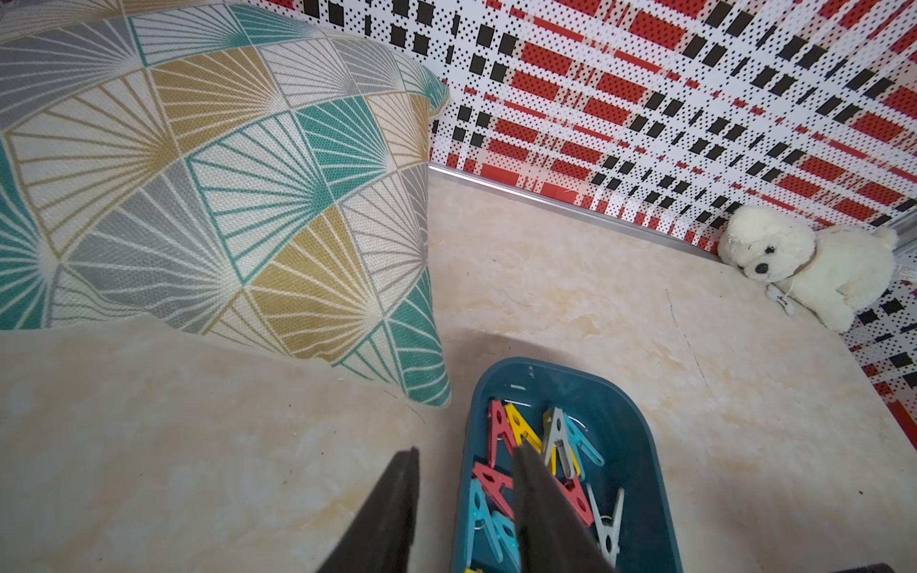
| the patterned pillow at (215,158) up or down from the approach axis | up |
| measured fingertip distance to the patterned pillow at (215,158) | 21 cm |
